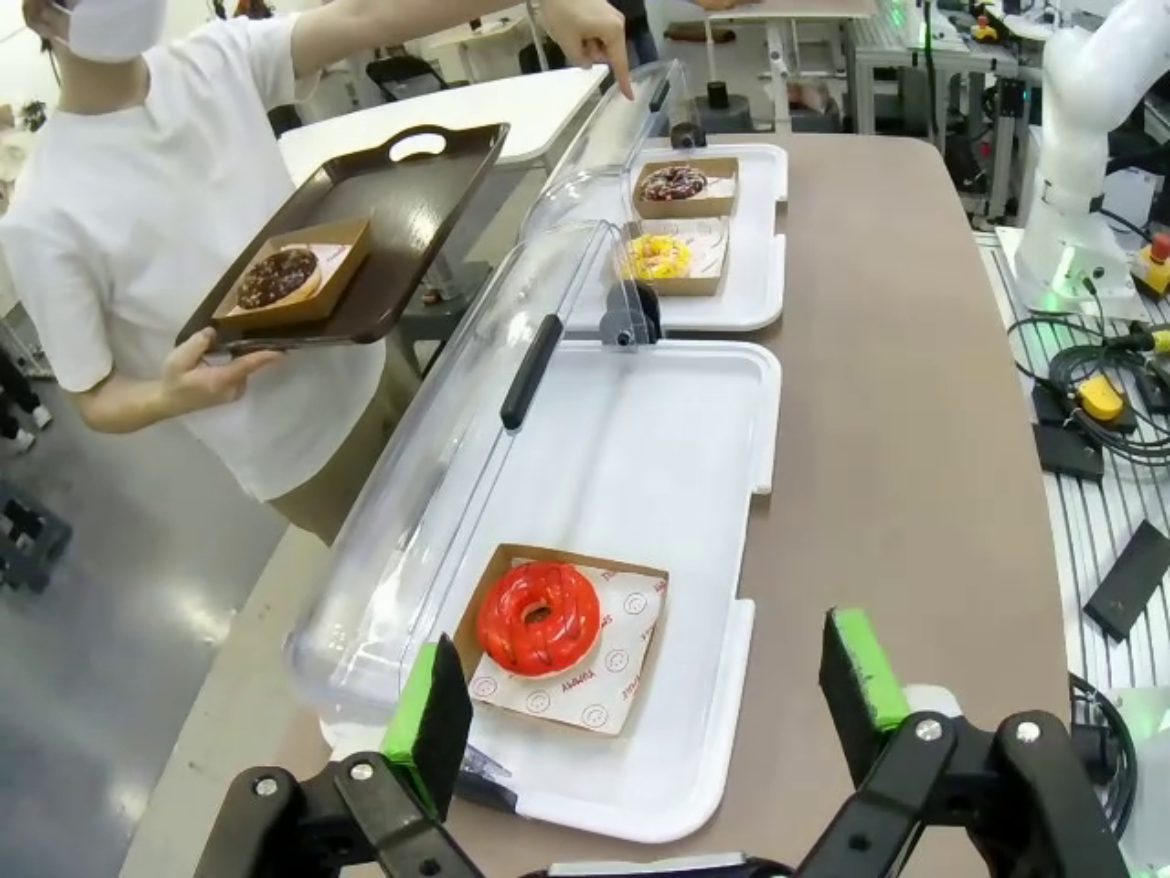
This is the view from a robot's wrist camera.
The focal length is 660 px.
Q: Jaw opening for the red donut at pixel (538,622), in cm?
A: 9.0 centimeters.
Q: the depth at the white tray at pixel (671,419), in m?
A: 0.614 meters.
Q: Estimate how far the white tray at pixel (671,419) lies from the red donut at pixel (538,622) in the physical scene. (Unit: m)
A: 0.239 meters.
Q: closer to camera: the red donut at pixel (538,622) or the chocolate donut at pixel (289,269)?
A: The red donut.
